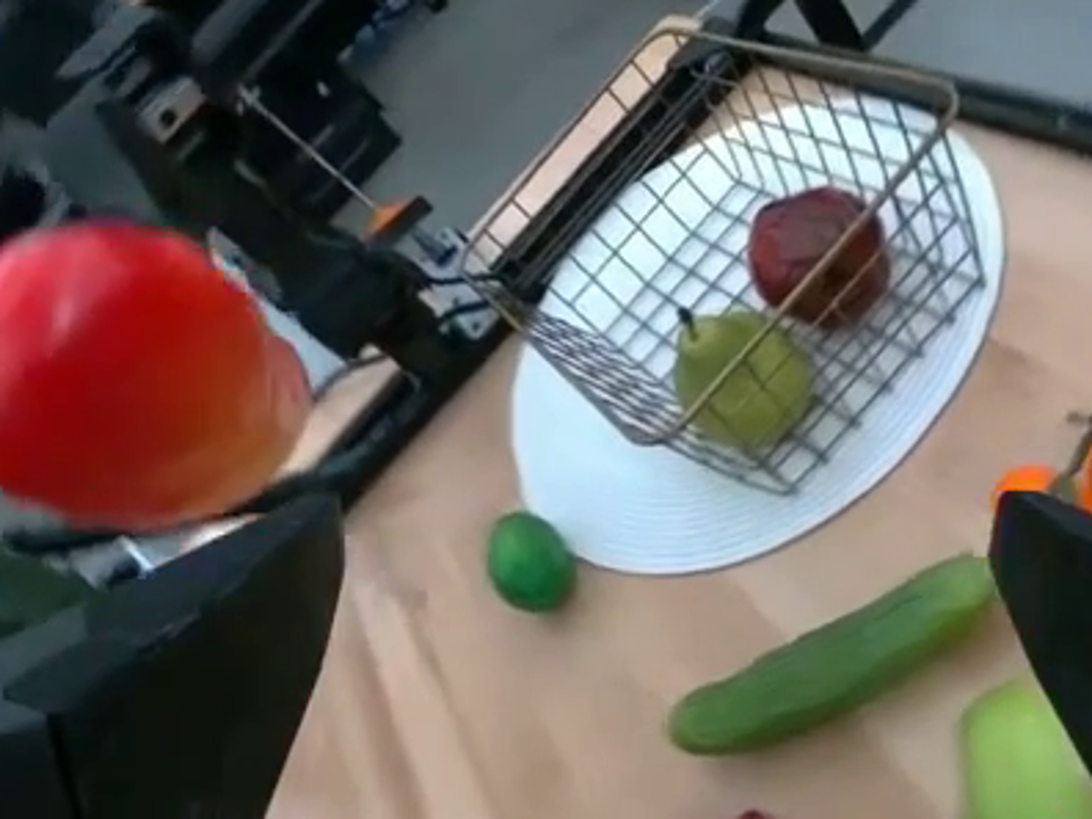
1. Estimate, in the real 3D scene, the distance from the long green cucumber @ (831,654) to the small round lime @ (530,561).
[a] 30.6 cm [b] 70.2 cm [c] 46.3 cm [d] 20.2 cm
d
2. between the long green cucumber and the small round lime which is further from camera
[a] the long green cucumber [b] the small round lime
b
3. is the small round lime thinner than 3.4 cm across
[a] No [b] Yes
a
